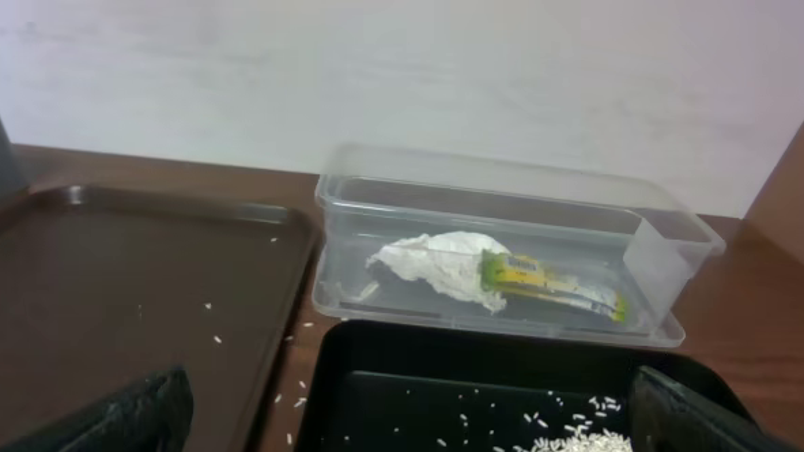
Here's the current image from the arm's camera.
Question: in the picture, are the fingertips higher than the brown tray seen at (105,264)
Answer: No.

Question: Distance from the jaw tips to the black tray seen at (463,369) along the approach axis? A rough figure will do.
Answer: 7 in from the fingertips.

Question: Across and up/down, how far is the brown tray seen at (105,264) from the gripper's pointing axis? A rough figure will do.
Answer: You'd move 10 in left and 4 in down.

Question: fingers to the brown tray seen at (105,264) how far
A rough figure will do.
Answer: I estimate 15 in.

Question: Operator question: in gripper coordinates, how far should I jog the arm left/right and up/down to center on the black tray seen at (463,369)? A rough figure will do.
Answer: The gripper should go 2 in right and 5 in down.

